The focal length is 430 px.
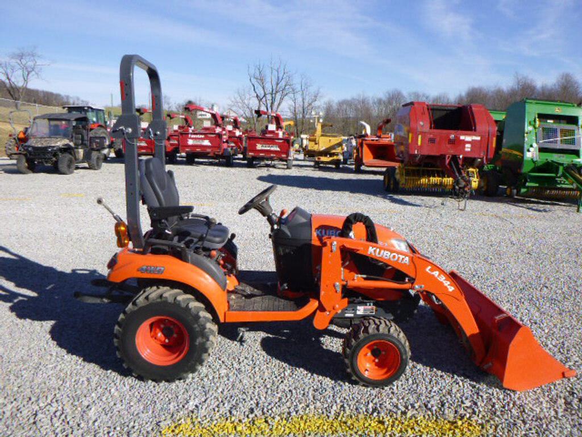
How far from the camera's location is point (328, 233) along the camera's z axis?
3.36 m

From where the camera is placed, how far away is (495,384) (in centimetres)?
306

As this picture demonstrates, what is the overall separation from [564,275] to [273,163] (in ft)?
53.0

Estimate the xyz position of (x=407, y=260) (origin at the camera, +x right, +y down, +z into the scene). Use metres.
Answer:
(0.83, 0.30, 3.04)

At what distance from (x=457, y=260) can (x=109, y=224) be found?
5.51 metres

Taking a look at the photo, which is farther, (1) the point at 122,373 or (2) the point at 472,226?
(2) the point at 472,226

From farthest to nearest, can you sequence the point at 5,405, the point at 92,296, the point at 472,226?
the point at 472,226, the point at 92,296, the point at 5,405

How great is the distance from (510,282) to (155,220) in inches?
162

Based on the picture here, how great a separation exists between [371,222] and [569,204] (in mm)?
9868

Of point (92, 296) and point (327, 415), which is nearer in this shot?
point (327, 415)

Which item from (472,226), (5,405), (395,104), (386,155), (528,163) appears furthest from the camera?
(395,104)

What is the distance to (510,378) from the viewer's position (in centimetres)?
287

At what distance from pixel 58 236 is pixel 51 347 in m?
3.49

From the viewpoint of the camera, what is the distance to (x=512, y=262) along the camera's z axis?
19.2ft

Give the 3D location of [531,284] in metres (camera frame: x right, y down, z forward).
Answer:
(2.83, 0.77, 5.05)

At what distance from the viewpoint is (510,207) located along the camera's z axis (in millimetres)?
10047

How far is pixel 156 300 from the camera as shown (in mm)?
2967

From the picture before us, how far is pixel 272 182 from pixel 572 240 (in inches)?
330

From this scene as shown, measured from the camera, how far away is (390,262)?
9.97 feet

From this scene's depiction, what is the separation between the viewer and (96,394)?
2.84 meters

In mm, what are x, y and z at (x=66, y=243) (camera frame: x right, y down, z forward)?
(-3200, 352, 6109)

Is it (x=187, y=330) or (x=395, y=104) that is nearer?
(x=187, y=330)

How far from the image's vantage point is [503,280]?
5.15 metres
